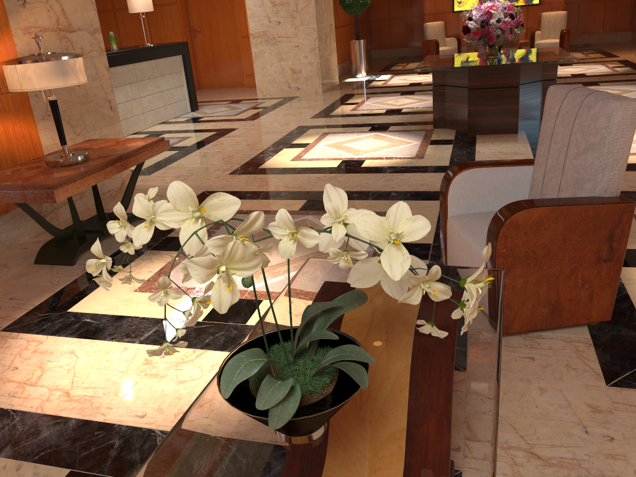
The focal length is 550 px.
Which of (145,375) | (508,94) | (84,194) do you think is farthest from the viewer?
(508,94)

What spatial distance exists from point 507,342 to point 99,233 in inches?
108

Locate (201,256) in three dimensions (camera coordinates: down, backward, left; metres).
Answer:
(0.07, -0.94, 0.20)

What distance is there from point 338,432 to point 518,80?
5218 mm

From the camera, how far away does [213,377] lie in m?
1.46

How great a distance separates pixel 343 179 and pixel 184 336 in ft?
8.29

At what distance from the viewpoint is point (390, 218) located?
951 millimetres

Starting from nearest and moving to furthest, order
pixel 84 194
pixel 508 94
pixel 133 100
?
pixel 84 194
pixel 508 94
pixel 133 100

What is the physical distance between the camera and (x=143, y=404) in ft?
7.07

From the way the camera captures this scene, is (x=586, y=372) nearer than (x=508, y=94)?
Yes

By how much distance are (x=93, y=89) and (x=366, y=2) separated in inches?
323

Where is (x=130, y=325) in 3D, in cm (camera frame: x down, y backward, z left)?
(54, -274, 93)

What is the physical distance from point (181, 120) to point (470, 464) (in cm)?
825

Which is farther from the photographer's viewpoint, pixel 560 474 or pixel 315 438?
pixel 560 474

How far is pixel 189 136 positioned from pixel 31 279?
421 centimetres

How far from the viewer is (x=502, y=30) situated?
594cm

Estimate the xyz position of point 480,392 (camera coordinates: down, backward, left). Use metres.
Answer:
(0.42, -1.31, -0.39)

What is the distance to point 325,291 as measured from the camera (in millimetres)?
1857

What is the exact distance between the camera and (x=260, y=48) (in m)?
10.3

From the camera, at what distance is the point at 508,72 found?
18.6 ft

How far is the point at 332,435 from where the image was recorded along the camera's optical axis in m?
1.22

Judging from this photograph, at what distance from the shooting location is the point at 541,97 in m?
6.02

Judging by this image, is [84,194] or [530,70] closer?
[84,194]
